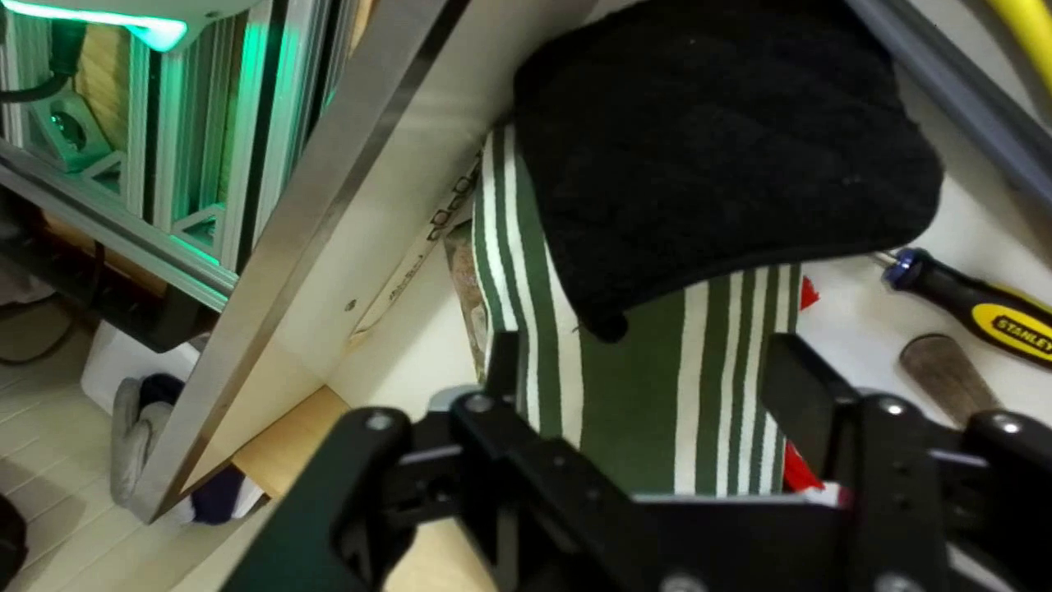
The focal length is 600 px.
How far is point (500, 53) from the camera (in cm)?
24.5
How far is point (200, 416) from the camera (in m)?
0.307
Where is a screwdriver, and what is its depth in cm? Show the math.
Position in the image: (979, 303)
Edge pixels: (964, 326), (986, 282)
Apparent size = √((986 - 964)² + (326 - 282)²) = 49 px
Actual size ≈ 2.3 cm
Distance = focal length · actual size / apparent size = 600 · 2.3 / 49 = 28.2 cm
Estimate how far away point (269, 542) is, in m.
0.084
